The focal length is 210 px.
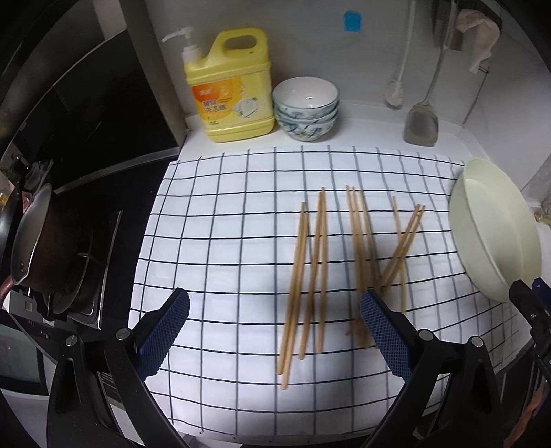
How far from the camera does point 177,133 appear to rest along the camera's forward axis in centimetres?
38.5

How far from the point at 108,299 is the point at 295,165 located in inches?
15.72

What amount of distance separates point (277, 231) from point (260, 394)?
22.1 centimetres

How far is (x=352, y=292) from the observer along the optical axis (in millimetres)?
252

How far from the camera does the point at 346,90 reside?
14.28 inches

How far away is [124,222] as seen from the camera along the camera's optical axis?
0.332 m

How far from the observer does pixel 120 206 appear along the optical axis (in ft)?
1.151

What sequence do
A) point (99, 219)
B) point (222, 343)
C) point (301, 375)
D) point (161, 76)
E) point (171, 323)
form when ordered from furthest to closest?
point (99, 219)
point (161, 76)
point (222, 343)
point (301, 375)
point (171, 323)

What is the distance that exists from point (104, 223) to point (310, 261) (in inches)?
16.19

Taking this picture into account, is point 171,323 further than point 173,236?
No

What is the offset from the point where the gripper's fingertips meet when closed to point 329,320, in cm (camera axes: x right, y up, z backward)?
(6.7, -7.6, -10.8)

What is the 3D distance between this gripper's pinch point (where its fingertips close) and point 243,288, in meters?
0.146

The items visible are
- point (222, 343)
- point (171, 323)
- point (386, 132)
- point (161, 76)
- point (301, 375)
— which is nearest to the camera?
point (171, 323)

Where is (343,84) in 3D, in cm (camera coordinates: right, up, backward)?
(14.3, 30.6, -34.9)

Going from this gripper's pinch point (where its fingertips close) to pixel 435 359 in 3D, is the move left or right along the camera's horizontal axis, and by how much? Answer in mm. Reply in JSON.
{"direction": "right", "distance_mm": 56}

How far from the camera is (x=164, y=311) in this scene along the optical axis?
8.2 centimetres

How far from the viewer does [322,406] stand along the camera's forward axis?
0.609ft

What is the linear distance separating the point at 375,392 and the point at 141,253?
384 mm

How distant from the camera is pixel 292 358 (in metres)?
0.220

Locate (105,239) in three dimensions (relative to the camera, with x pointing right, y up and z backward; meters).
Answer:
(-0.334, -0.018, -0.316)

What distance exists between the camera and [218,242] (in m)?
0.296

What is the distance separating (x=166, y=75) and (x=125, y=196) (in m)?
0.266

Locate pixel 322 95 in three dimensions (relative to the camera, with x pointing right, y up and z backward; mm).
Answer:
(84, 242, -318)

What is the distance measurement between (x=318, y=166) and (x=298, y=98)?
137 millimetres

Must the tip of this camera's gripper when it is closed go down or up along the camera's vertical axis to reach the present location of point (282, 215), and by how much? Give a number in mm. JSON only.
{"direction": "up", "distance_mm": 57}

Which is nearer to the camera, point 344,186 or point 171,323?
point 171,323

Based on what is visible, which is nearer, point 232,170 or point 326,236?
point 326,236
